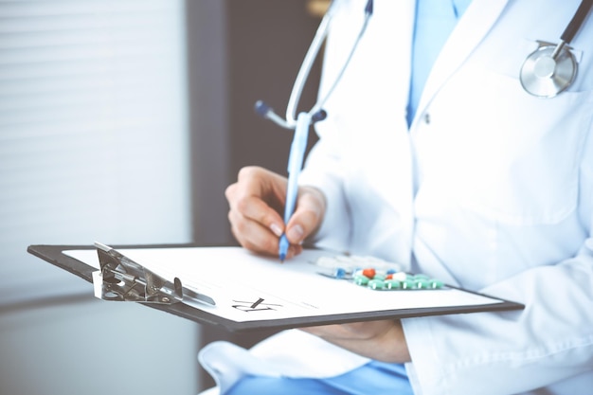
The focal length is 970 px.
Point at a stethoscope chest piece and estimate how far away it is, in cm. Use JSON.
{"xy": [548, 70], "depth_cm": 78.0}
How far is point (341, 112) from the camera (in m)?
0.959
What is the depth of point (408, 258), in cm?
88.9
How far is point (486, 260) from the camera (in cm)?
83.6
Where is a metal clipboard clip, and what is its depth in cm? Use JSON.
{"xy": [137, 282], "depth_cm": 64.8}
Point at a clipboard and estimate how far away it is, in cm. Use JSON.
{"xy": [266, 286], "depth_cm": 71.5}
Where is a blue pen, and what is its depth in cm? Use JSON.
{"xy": [294, 175], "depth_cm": 84.6}
